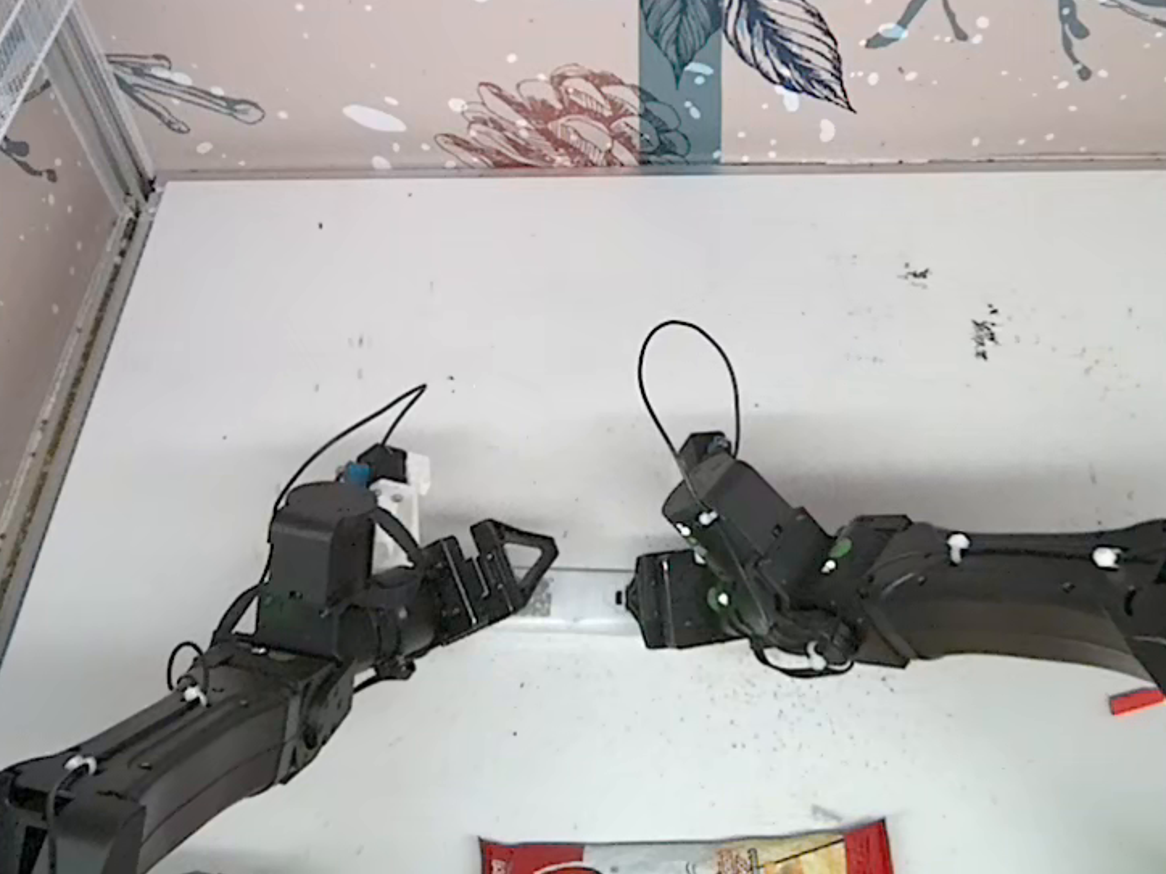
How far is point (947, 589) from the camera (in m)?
0.61
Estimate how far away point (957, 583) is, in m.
0.60
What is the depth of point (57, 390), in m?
1.15
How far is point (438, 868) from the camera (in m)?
0.81
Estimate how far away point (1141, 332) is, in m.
1.11
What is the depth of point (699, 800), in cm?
83.7
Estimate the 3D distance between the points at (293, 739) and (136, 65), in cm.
79.3
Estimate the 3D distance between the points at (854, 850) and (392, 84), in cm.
82.6
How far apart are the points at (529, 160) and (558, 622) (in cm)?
55.4
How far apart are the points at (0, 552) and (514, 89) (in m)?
0.65
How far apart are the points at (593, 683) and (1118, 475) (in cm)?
48.7
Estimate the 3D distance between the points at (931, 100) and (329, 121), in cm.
64.4
